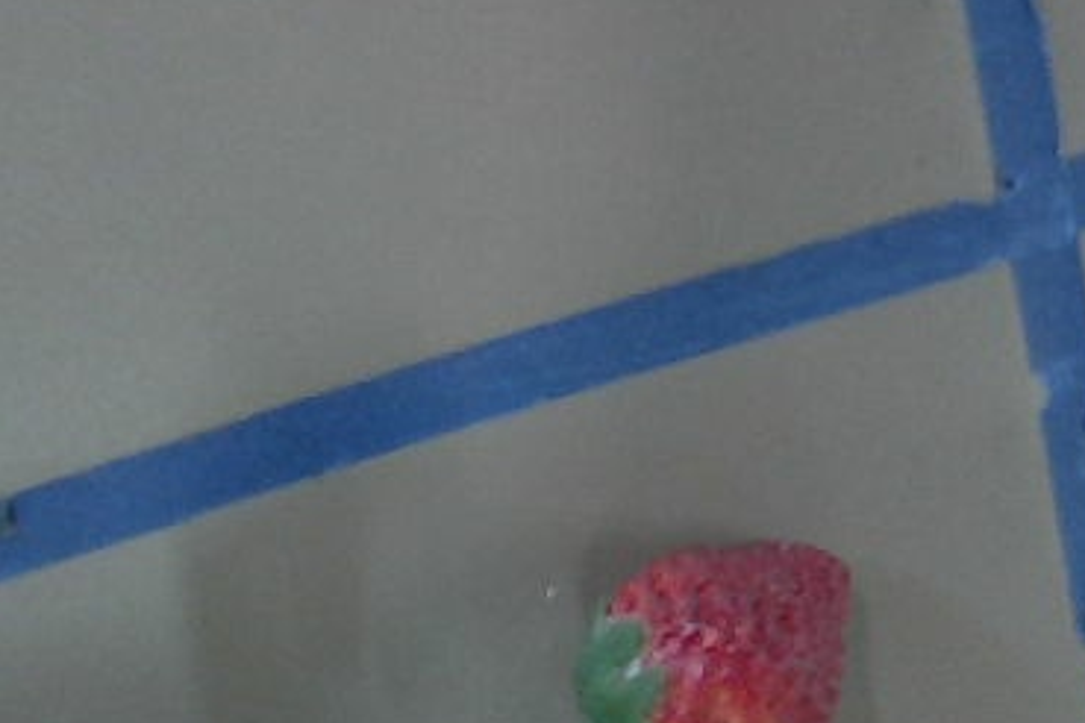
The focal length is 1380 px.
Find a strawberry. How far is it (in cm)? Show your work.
Position in the image: (713, 662)
Opposite edges: (577, 673), (842, 673)
Size in pixels = 842 − 577 = 265 px
True size ≈ 3.2 cm
Distance from the camera = focal length × true size ÷ size in pixels = 1380 × 3.2 ÷ 265 = 16.7 cm
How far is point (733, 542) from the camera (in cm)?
18.6
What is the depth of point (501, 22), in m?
0.163
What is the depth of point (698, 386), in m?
0.179
